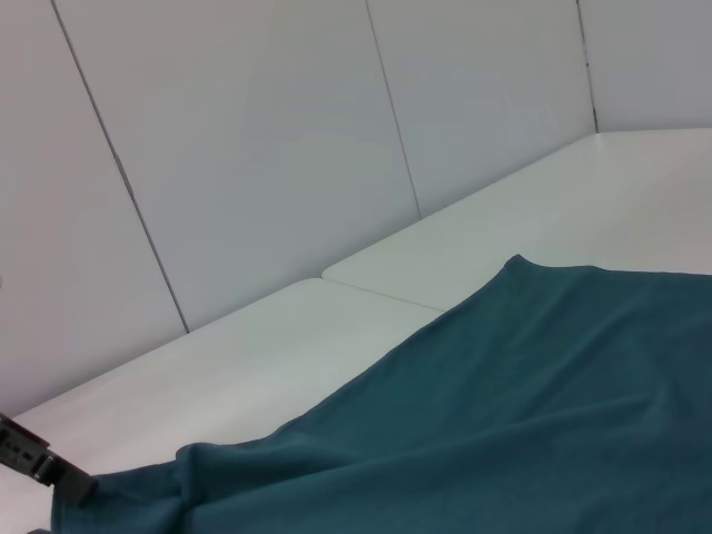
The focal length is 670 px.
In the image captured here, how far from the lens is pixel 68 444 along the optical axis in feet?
2.098

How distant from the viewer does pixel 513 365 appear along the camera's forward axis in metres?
0.532

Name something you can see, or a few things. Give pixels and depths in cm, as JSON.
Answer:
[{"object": "shirt", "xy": [501, 413], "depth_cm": 47.6}, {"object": "wall panels", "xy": [257, 146], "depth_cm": 85.2}]

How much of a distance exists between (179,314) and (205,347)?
0.088 meters

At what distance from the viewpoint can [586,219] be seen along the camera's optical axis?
0.796m

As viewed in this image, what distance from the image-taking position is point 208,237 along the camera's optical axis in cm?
83.9

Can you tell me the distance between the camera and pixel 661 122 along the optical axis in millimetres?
1082

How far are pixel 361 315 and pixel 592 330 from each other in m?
0.258

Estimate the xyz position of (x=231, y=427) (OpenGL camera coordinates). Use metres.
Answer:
(-0.111, -0.133, -0.575)

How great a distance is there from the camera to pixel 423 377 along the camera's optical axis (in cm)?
55.4

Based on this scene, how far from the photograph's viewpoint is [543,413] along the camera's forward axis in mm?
463

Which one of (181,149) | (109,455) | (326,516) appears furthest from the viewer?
(181,149)

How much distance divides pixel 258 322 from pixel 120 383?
0.164 metres

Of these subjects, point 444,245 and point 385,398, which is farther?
point 444,245

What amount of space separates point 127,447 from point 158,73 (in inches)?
16.45

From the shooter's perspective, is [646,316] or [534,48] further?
[534,48]

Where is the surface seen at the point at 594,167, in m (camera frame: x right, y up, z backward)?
(0.341, 0.152, -0.995)

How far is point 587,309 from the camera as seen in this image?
582 millimetres
